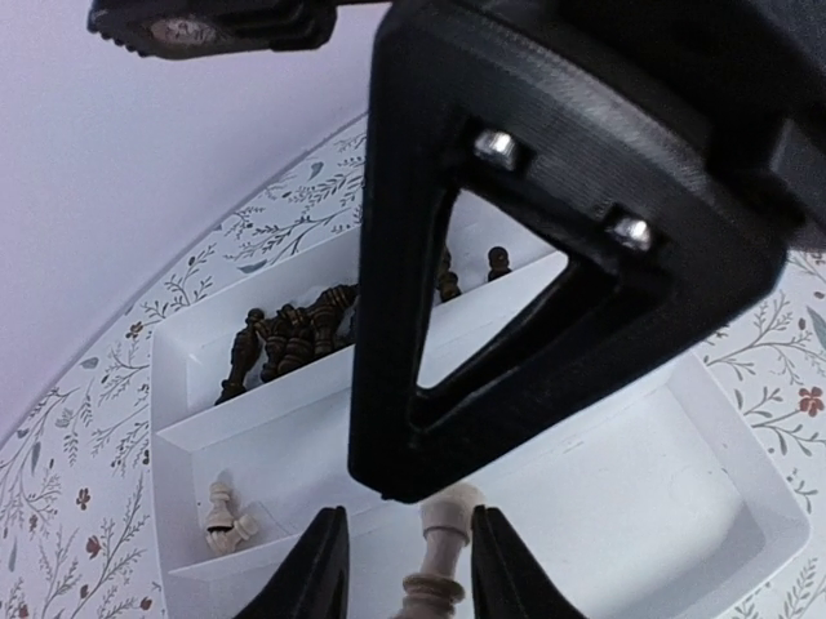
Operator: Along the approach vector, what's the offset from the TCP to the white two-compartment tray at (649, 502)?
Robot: 46mm
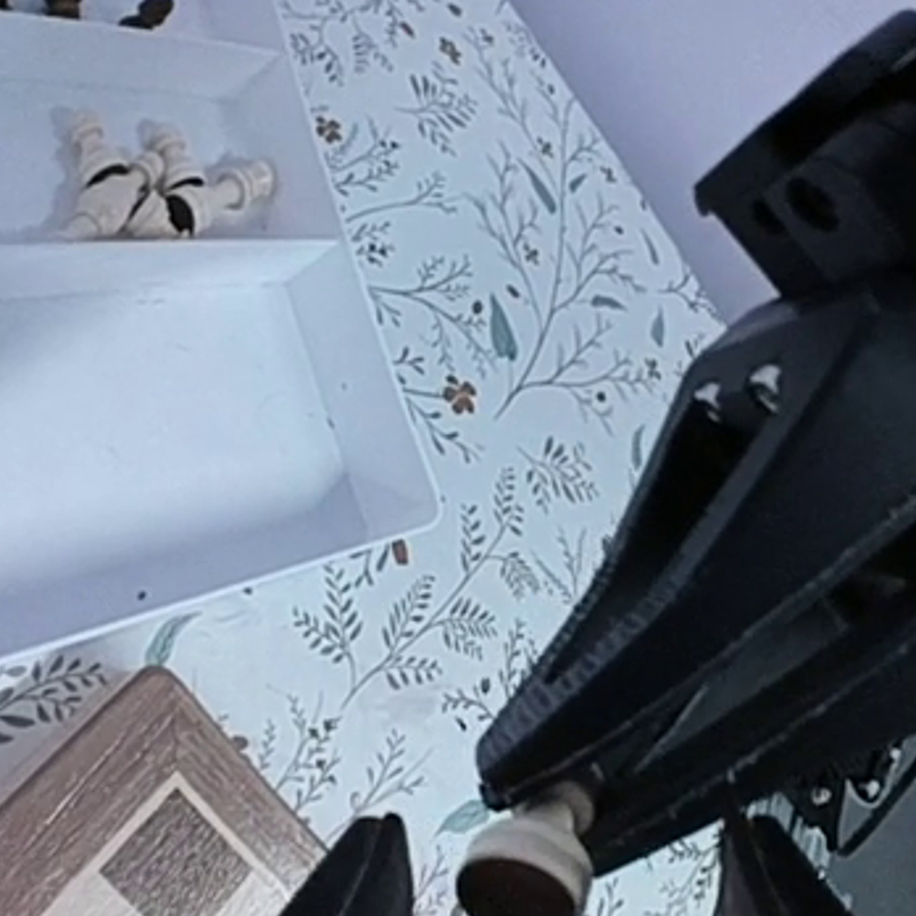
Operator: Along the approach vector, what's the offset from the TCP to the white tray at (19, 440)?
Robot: 127mm
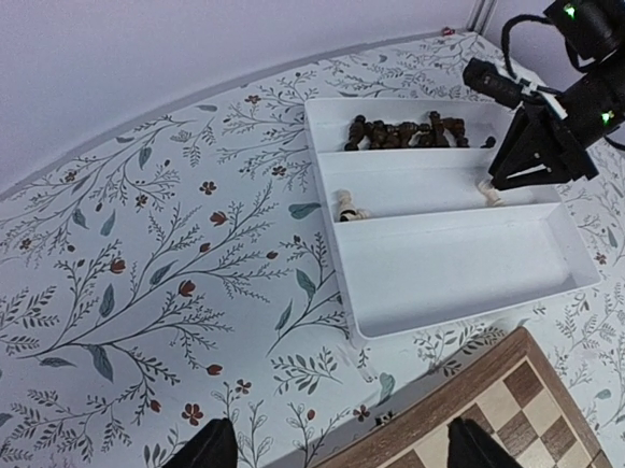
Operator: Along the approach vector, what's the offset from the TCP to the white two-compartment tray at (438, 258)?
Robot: 239mm
